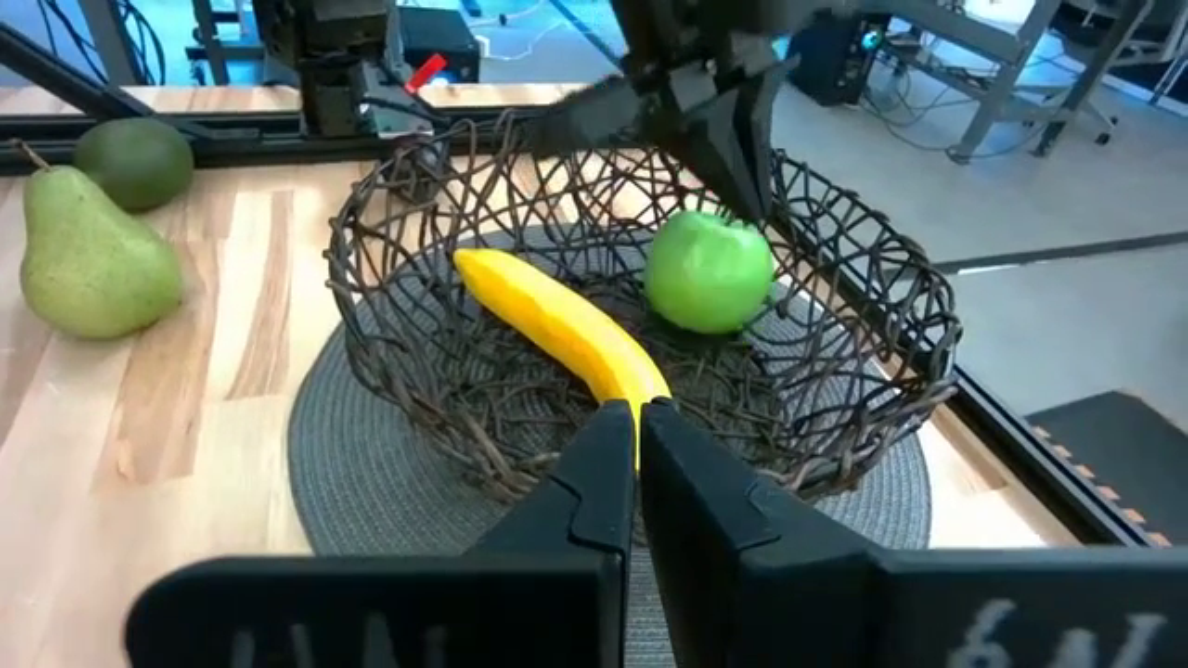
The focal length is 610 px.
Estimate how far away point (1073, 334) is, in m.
1.867
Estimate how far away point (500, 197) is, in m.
0.536
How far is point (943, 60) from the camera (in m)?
3.120
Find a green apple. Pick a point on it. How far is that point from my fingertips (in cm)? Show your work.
Where the fingertips would meet: at (651, 429), depth ≈ 10.9 cm
Green apple: at (706, 273), depth ≈ 35.6 cm
Forward = object depth - fingertip depth = 35.6 - 10.9 = 24.7 cm
Right of the fingertips ≈ 5.6 cm
Down from the fingertips ≈ -5.0 cm
Straight-line distance = √(forward² + right² + down²) = √(24.7² + 5.6² + (-5.0)²) = 25.8 cm
